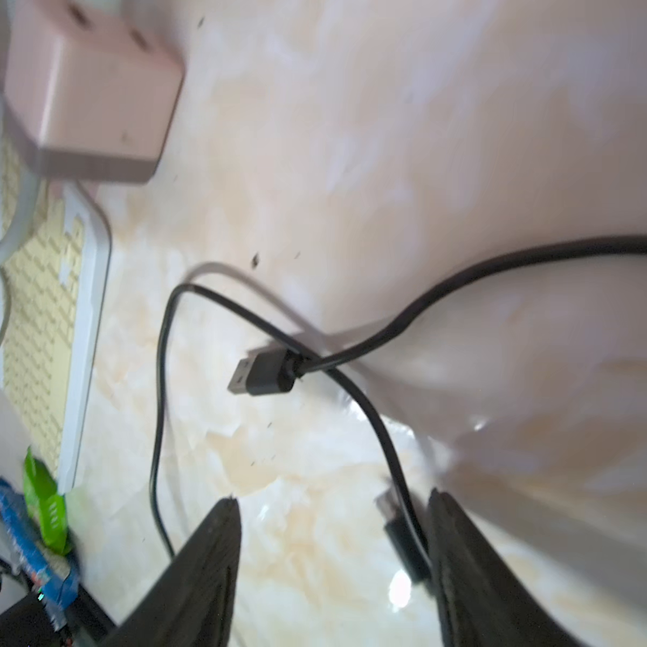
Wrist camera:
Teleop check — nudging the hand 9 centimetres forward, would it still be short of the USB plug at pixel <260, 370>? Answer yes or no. No.
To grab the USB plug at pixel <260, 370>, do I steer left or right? Left.
